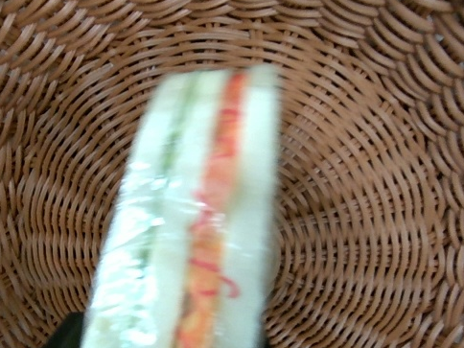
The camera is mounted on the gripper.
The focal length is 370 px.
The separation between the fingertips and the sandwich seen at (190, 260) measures 2 inches.
